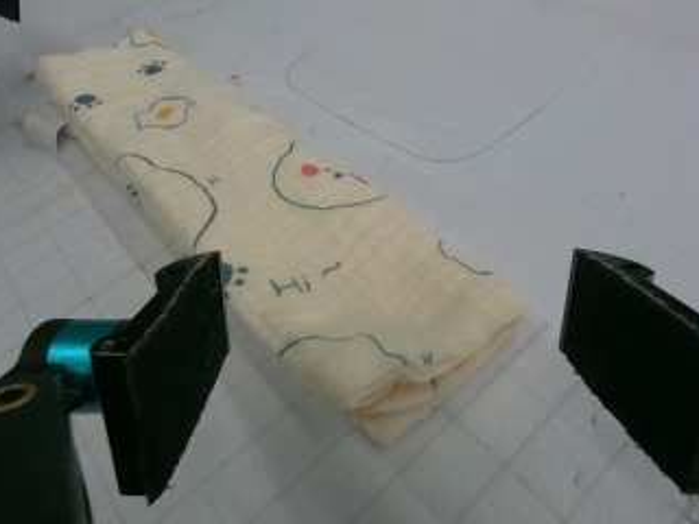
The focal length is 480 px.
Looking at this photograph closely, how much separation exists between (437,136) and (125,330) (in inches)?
7.62

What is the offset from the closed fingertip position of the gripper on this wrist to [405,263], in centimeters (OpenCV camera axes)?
(1.1, -0.6, 5.1)

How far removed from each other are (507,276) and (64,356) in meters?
0.15

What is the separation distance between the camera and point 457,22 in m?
0.30

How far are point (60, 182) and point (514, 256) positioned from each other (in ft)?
0.76

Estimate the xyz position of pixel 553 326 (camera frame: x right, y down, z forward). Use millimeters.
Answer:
(70, 22, 163)

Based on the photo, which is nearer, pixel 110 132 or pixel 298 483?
pixel 298 483

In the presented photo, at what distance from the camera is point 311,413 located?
154 millimetres

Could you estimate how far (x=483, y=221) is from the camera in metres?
0.20

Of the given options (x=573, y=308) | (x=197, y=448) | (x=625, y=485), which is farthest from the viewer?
(x=197, y=448)

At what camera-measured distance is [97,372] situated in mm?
66

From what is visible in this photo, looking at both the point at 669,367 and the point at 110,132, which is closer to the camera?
the point at 669,367

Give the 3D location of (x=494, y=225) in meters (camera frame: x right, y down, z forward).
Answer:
(0.059, -0.015, 0.194)

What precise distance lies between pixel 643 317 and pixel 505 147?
0.16 metres

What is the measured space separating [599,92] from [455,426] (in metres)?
0.19

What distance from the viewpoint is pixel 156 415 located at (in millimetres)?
72

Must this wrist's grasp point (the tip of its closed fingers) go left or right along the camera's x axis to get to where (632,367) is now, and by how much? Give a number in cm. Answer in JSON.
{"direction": "right", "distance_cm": 4.1}

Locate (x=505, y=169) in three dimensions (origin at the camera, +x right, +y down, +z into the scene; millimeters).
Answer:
(70, -42, 214)

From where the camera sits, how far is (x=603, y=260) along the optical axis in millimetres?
90

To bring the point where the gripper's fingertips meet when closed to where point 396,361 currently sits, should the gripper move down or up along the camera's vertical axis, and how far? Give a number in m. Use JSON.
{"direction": "down", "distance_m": 0.020}

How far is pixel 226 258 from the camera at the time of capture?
0.552 ft

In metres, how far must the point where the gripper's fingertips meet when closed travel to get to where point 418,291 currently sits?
0.05

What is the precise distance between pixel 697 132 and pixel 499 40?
122 mm

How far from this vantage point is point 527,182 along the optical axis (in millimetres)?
207

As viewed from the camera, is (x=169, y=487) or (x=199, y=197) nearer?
(x=169, y=487)

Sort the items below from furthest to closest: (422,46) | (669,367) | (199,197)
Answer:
(422,46), (199,197), (669,367)

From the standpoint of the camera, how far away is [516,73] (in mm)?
260
